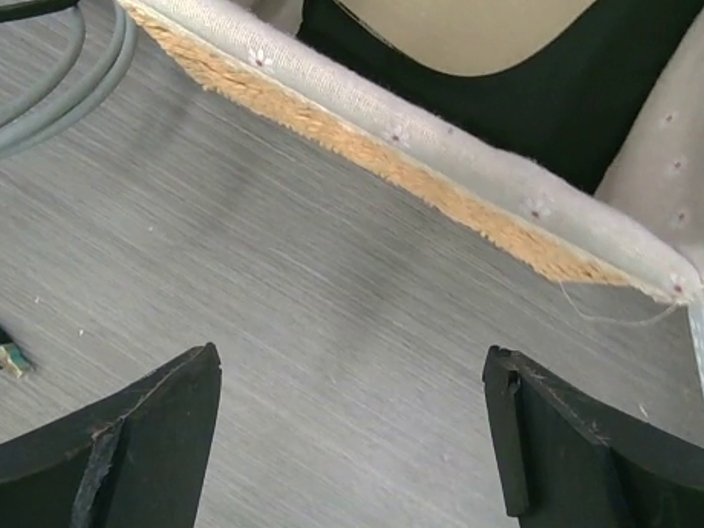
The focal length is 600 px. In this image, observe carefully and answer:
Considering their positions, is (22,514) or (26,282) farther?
(26,282)

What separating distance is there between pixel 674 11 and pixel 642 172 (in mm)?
120

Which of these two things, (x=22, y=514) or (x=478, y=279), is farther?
(x=478, y=279)

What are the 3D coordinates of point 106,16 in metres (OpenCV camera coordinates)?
(-0.150, -0.151, 0.372)

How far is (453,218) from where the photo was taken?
353mm

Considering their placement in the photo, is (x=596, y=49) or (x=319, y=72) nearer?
(x=319, y=72)

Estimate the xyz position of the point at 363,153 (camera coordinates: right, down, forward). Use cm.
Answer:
(0.6, -5.5, 30.1)

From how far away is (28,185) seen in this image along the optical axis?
1.231ft

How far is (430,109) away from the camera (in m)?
0.334

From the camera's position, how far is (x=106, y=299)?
37.1 cm

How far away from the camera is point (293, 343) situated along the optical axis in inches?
14.27

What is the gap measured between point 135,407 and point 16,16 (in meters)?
0.256

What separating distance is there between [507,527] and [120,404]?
12.39 inches

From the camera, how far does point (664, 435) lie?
8.6 cm

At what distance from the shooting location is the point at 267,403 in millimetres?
363

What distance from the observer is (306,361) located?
0.362 meters

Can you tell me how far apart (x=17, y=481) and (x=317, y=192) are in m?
0.306
